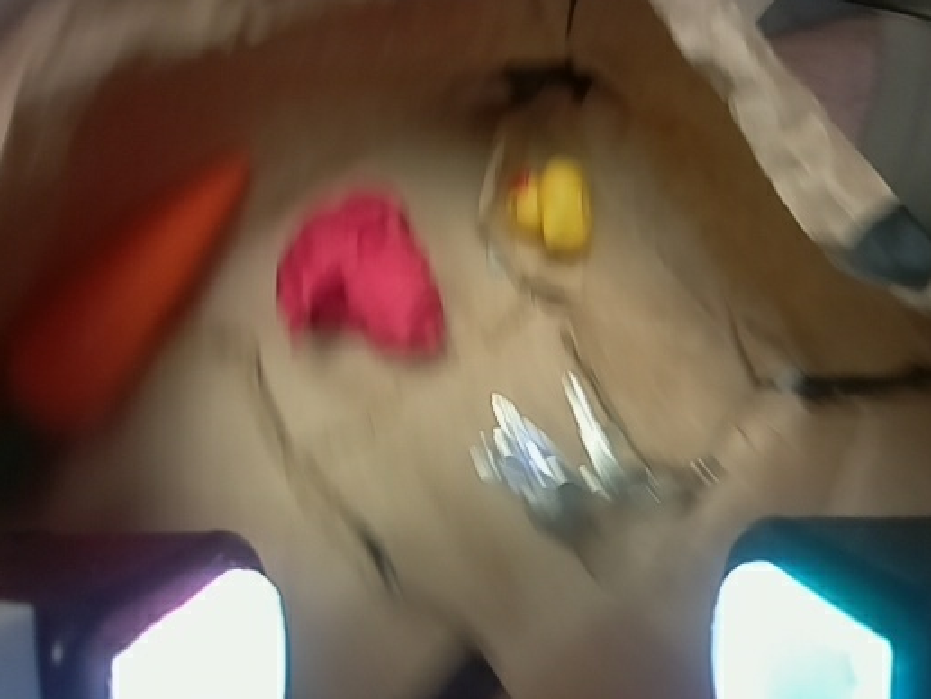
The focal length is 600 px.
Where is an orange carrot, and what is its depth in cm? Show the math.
Position in the image: (112, 310)
Edge pixels: (27, 413), (241, 160)
Span in pixels = sqrt((241 - 27)**2 + (413 - 160)**2) = 331 px
Actual span ~ 10.3 cm
Depth = focal length * actual span / span in pixels = 600 * 10.3 / 331 = 18.7 cm
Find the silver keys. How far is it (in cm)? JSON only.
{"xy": [553, 451], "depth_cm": 21.7}
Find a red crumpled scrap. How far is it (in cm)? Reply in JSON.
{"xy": [361, 274], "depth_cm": 17.7}
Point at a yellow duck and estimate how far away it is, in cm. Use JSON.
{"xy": [548, 206], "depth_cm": 20.9}
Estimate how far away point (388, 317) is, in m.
0.18
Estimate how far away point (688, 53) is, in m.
0.13
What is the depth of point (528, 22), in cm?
15.9
